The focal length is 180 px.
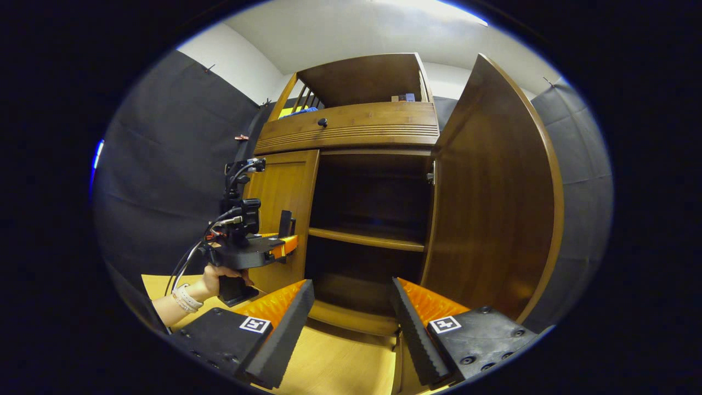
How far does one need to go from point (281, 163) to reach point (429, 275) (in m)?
0.465

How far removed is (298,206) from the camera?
1.379 feet

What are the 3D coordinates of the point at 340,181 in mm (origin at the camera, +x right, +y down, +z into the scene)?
(-48, -94, 712)

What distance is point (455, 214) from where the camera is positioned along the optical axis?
0.609 ft

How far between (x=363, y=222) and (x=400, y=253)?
0.661 feet

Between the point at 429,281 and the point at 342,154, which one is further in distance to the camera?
the point at 342,154

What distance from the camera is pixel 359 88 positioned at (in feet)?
2.317

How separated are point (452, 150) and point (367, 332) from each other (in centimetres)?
45.7

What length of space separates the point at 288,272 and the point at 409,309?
404 mm

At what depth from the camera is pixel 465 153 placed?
15.9cm

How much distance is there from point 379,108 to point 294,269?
1.674 ft

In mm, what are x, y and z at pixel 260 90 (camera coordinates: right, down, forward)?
(-986, -1358, 1323)

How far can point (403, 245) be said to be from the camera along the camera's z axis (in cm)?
32.9

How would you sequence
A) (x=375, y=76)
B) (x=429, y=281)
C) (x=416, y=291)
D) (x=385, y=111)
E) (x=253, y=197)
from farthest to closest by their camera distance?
(x=375, y=76) → (x=253, y=197) → (x=385, y=111) → (x=429, y=281) → (x=416, y=291)

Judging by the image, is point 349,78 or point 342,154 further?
point 349,78

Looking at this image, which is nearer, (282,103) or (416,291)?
(416,291)

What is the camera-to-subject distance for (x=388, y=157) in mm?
391

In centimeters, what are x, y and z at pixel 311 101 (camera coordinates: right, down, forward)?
(-21.4, -60.8, 77.8)

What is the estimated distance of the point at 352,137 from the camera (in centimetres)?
38.8

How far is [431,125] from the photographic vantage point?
0.326 metres

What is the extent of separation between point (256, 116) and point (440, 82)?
4.867 feet

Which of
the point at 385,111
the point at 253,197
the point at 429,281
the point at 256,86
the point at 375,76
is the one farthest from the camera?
the point at 256,86

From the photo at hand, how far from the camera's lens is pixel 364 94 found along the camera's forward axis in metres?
0.746
